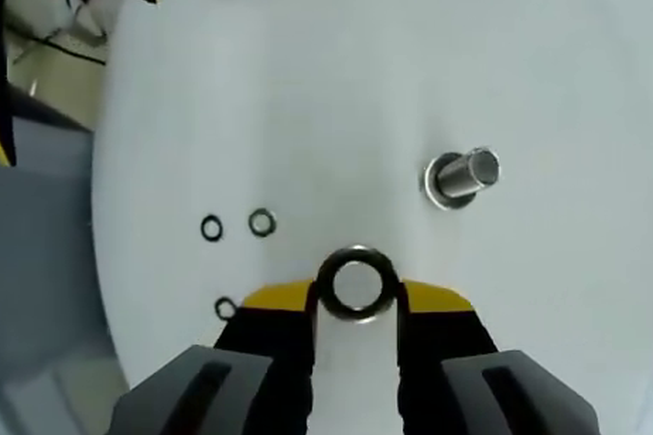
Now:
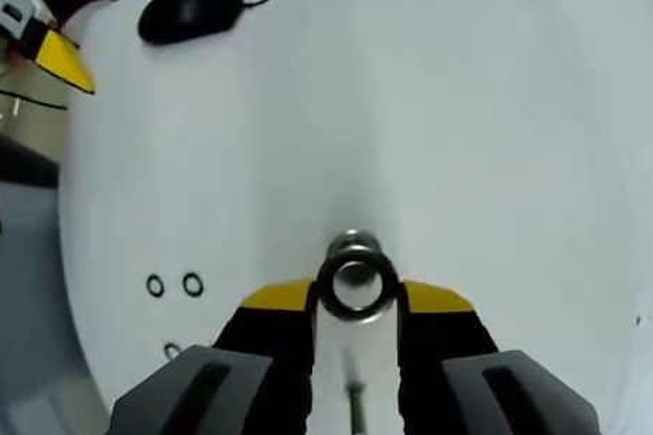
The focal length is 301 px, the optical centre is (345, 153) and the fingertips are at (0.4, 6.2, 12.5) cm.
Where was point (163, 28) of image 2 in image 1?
out of view
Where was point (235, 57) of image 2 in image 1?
[302, 2]
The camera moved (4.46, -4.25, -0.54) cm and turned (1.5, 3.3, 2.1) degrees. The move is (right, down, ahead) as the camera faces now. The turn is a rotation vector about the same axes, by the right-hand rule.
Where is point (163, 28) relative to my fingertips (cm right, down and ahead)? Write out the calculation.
Same point in image 1: out of view, so can't triangulate
Estimated depth ≈ 21.5 cm
Right of the camera ≈ -16.2 cm
Down from the camera ≈ -11.0 cm
From the fingertips = (right, down, depth) - fingertips = (-16.2, -11.0, 21.5) - (0.4, 6.2, 12.5) = (-16.6, -17.2, 9.0) cm
Between the fingers? no
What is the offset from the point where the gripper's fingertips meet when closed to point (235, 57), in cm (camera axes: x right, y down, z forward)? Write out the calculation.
Same point in image 1: (302, 2)
Lens distortion: too large to triangulate
Estimated depth ≈ 22.7 cm
Right of the camera ≈ -9.0 cm
Down from the camera ≈ -7.9 cm
From the fingertips = (right, down, depth) - fingertips = (-9.0, -7.9, 22.7) - (0.4, 6.2, 12.5) = (-9.4, -14.1, 10.2) cm
Between the fingers? no
